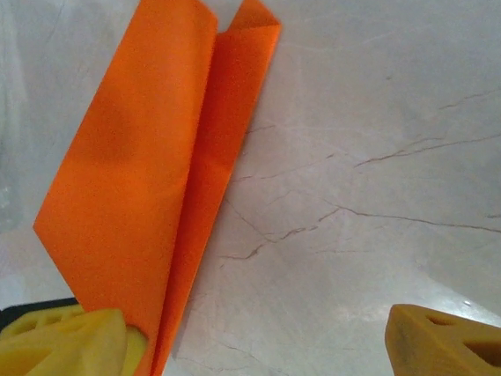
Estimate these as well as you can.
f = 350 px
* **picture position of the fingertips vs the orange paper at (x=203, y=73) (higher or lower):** Lower.
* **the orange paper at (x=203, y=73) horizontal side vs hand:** Left.
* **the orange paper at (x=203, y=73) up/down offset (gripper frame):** 5.8 centimetres up.
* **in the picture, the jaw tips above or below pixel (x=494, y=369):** Above.
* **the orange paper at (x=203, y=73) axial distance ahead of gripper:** 5.5 centimetres.
